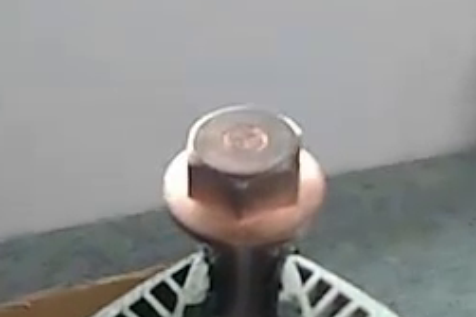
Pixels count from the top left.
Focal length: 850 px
width (the bolt near (245, 149)) = 0.6 inches
